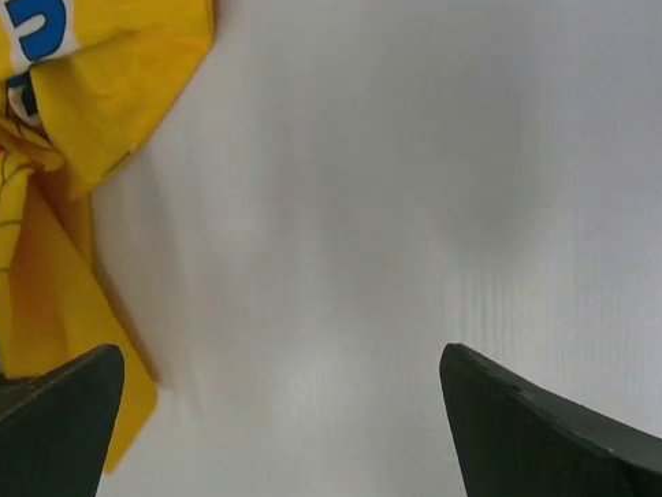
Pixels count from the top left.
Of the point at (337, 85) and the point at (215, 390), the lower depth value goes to the point at (337, 85).
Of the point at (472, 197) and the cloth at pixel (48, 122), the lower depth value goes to the point at (472, 197).
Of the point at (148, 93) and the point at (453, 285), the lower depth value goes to the point at (453, 285).
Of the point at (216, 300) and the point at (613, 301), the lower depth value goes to the point at (613, 301).
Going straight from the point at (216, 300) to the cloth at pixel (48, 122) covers 17 centimeters.
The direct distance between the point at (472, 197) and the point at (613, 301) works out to 9 centimeters.
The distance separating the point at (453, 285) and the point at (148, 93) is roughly 24 centimeters.
